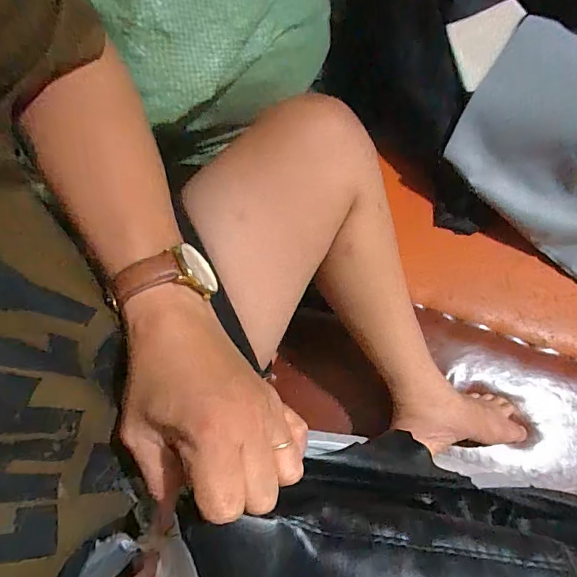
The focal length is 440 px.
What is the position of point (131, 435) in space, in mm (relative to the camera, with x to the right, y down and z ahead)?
(-87, 84, 269)

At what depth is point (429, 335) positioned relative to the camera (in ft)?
2.35

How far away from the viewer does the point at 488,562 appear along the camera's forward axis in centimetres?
25.3

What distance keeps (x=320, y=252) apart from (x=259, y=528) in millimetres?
297

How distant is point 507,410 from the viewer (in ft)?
2.10

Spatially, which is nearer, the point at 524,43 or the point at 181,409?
the point at 181,409

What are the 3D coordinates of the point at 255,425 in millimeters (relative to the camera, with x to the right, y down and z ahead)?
(-16, 78, 257)

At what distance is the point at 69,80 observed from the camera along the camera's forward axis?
293 mm

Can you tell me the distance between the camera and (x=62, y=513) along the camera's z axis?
0.875 feet

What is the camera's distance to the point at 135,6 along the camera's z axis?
378mm

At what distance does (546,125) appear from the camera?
61.5cm

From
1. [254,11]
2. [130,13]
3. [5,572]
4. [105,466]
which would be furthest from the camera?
[254,11]

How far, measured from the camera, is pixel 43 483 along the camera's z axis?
0.26 metres

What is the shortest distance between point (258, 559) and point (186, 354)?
0.398 feet

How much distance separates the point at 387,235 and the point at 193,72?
0.852 feet

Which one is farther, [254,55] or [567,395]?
[567,395]

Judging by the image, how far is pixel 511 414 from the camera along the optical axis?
64.0 centimetres

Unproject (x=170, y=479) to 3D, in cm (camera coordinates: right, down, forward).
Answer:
(-6.7, 11.4, 27.6)

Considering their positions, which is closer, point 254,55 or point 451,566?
point 451,566

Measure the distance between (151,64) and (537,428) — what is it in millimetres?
699

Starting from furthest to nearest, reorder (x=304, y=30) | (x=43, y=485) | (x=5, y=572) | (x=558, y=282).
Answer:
(x=558, y=282), (x=304, y=30), (x=43, y=485), (x=5, y=572)

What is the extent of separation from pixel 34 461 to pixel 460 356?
0.62m

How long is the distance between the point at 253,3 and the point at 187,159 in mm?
217
